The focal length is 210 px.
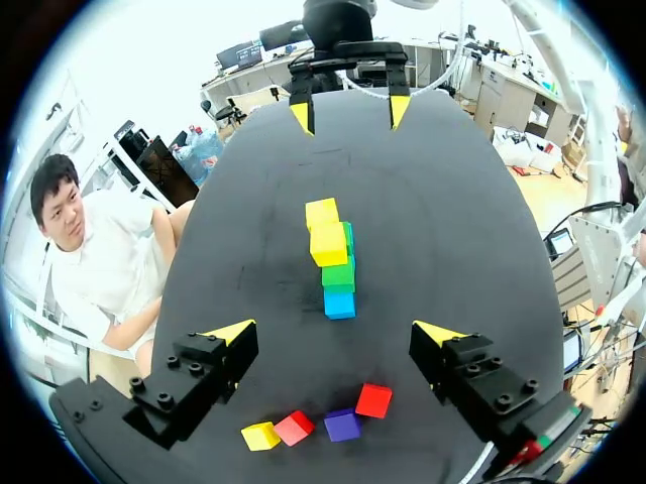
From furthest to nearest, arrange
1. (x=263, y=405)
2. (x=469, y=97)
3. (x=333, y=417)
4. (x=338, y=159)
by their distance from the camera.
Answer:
(x=469, y=97), (x=338, y=159), (x=263, y=405), (x=333, y=417)

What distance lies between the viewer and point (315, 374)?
0.21 m

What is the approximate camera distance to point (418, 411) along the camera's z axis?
168 mm

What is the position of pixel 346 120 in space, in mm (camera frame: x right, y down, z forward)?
(34, -306, 451)

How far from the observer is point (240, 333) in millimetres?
85

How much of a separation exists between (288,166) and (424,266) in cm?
30.7

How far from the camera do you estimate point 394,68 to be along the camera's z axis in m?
0.16

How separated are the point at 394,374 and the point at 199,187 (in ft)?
6.92

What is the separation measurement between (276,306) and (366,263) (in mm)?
129

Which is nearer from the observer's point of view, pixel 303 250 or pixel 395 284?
pixel 395 284

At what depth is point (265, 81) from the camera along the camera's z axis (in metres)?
2.19

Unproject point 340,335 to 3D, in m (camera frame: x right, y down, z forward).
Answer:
(0.009, 0.103, 0.230)

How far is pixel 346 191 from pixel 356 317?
19.7cm

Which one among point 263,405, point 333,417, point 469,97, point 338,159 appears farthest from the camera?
point 469,97

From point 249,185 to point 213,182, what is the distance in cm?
12.3

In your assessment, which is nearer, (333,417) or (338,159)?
(333,417)

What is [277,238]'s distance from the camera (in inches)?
12.22

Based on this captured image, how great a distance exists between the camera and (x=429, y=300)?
23.0cm

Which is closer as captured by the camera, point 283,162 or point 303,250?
point 303,250

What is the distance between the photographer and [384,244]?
0.911 feet

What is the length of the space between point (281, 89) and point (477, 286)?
61.58 inches

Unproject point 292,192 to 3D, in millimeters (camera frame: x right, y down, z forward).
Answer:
(-70, -94, 354)

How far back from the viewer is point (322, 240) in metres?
0.19
